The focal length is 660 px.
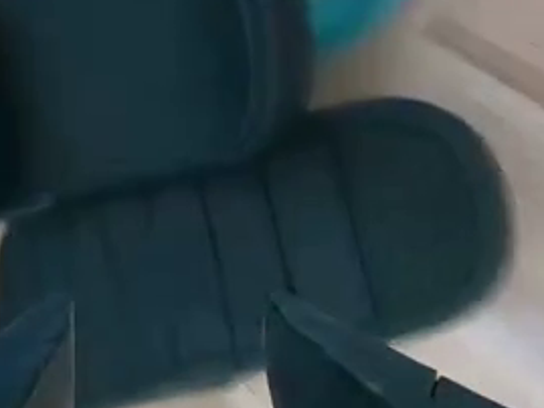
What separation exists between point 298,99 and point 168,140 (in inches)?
2.04

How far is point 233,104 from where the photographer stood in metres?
0.20

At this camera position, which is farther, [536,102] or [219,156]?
[536,102]

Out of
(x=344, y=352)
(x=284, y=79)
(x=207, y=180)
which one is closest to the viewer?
(x=344, y=352)

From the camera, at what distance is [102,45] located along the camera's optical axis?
0.23 meters

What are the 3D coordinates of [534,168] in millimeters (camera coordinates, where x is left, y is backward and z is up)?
(-95, -275, 13)

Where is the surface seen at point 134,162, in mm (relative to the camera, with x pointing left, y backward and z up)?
(50, -234, 15)

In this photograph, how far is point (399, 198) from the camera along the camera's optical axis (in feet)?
0.70

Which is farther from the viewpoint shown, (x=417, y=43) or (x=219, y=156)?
(x=417, y=43)

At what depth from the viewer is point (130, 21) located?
0.707 feet

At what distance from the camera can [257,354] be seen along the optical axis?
24.1 centimetres

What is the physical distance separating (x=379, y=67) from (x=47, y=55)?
0.14 meters

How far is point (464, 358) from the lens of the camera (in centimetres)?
28.2

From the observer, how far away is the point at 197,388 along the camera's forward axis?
0.25m

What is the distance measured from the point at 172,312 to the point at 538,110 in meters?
0.16

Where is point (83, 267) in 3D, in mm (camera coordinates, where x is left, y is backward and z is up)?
(75, -257, -26)

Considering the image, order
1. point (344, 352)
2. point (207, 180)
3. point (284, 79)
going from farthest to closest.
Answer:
point (207, 180) → point (284, 79) → point (344, 352)

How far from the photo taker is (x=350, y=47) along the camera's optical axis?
0.960 ft

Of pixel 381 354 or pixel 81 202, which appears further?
pixel 81 202

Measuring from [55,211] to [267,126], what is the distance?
0.11 m

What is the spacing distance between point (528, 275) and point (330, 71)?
0.366 ft

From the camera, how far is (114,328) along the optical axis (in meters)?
0.25

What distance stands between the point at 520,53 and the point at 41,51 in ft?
0.59
